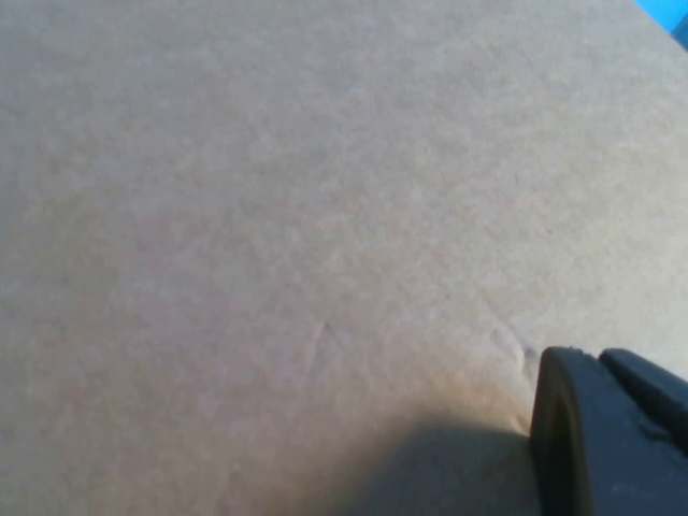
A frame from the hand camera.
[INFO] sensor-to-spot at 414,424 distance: 10.3 cm.
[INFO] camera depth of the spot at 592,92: 16.8 cm.
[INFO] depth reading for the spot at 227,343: 10.2 cm.
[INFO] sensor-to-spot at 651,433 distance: 8.5 cm.
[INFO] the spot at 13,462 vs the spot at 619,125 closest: The spot at 13,462.
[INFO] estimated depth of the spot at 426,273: 12.0 cm.
